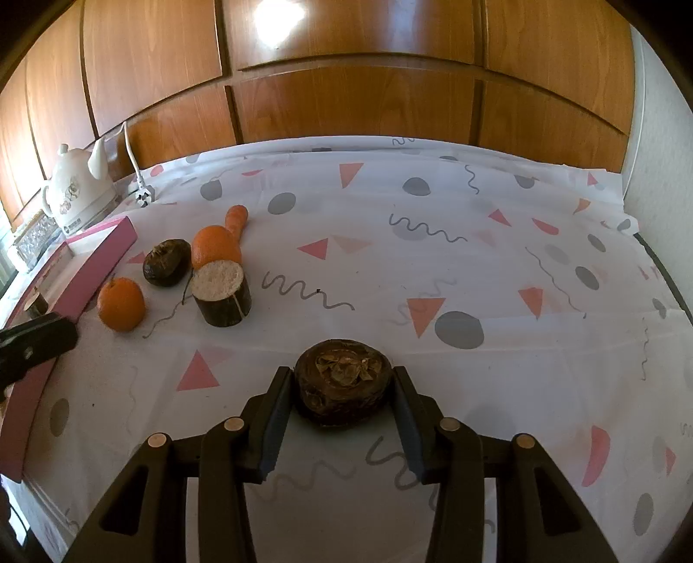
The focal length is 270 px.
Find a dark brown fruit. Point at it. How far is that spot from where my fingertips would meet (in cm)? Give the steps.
Where the fingertips would meet: at (342, 375), depth ≈ 12.9 cm
Dark brown fruit: at (342, 378), depth ≈ 10.5 cm
Forward = object depth − fingertip depth = 10.5 − 12.9 = -2.4 cm
Right of the fingertips ≈ 0.0 cm
Down from the fingertips ≈ -0.6 cm
Distance = √(forward² + right² + down²) = √((-2.4)² + 0.0² + (-0.6)²) = 2.5 cm
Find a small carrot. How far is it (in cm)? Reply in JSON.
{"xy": [237, 215], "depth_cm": 22.1}
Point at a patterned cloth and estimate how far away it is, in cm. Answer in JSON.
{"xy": [501, 276], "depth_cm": 16.9}
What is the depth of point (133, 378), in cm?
12.3
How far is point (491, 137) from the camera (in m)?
0.32
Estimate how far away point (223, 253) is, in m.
0.16
